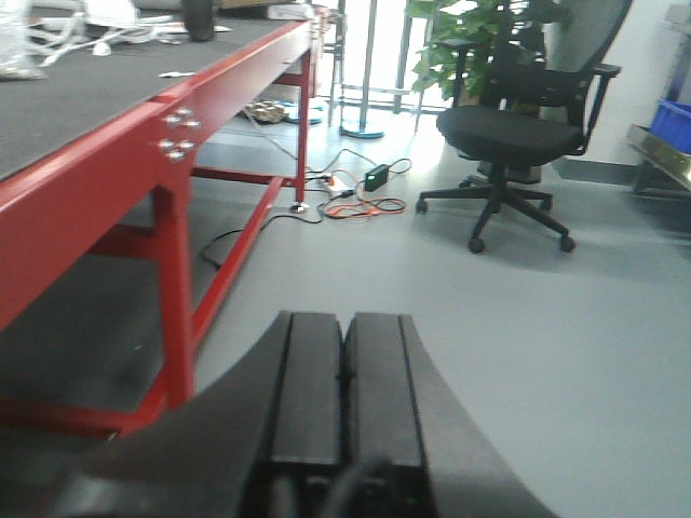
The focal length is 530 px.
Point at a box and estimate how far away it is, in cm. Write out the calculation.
Position in the image: (671, 126)
Edges: (670, 101), (670, 144)
Size in the image = 144 - 101 = 43 px
Physical size: about 18.6 cm
Depth = focal length * physical size / size in the image = 530 * 18.6 / 43 = 229.3 cm
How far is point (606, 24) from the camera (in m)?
2.024
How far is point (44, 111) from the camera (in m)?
0.616
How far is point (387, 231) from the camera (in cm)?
209.9
